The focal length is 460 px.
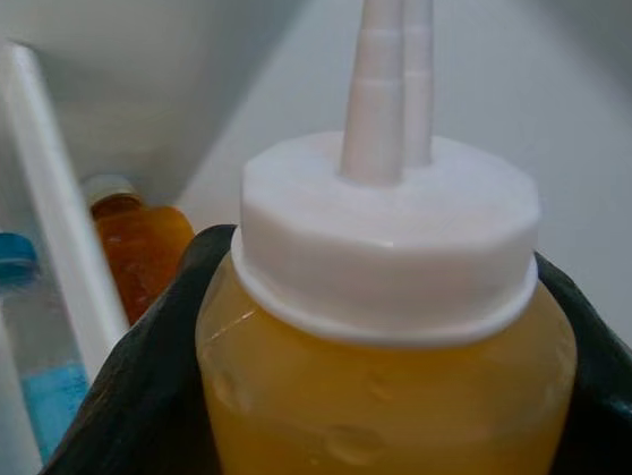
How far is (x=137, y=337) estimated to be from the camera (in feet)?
0.204

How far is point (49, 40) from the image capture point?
0.218 meters

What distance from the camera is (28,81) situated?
21.6 cm

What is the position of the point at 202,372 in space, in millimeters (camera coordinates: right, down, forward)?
(-15, 17, 59)

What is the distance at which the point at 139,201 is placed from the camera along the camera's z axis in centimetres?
33.8

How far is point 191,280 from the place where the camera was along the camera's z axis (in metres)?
0.066

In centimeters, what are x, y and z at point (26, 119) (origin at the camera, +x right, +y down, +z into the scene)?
(-13.3, -5.4, 20.9)

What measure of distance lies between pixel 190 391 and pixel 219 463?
0.44 inches

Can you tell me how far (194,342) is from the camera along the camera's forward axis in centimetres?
6.0

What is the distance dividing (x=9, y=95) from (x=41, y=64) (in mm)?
23

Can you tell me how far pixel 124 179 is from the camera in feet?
1.041

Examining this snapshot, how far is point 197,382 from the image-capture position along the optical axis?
0.058 metres

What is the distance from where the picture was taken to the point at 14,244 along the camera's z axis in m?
0.282

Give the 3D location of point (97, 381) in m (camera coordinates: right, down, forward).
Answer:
(-0.029, 0.019, 0.062)
